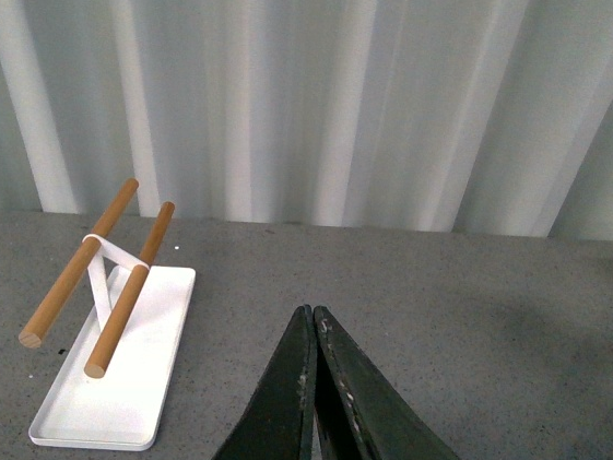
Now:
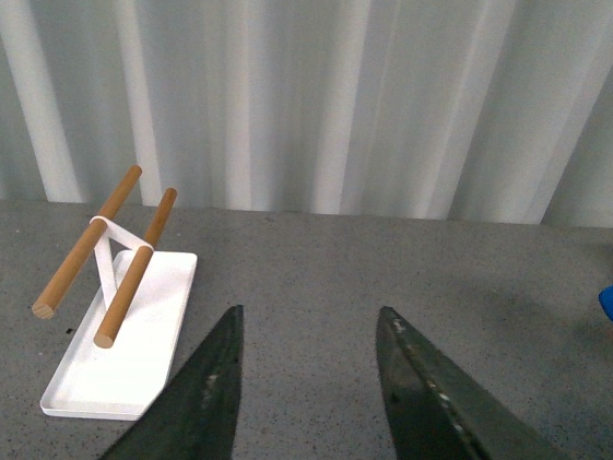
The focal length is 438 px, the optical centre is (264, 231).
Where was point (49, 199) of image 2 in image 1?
[44, 209]
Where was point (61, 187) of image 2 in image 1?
[57, 197]
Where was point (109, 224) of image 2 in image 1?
[103, 242]
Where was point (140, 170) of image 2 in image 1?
[137, 184]
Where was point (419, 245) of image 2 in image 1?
[423, 259]
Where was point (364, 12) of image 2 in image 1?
[369, 21]
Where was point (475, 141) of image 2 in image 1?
[482, 152]
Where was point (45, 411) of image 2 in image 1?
[34, 440]
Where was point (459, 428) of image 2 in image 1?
on the gripper
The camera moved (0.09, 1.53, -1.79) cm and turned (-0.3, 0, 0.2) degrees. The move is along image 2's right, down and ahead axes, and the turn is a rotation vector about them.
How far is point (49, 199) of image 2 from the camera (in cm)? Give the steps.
In image 1: (44, 209)
Lens distortion: small
Corrected for the turn = (44, 209) rotated by (0.3, 0, -0.2) degrees = (44, 207)
Parallax in y = 207 − 199 = 8 px, too small to triangulate
Depth ≈ 70.5 cm
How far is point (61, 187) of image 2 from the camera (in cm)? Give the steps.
In image 1: (57, 197)
Lens distortion: small
Corrected for the turn = (57, 197) rotated by (0.3, 0, -0.2) degrees = (57, 195)
Parallax in y = 195 − 187 = 8 px, too small to triangulate
Depth ≈ 68.8 cm
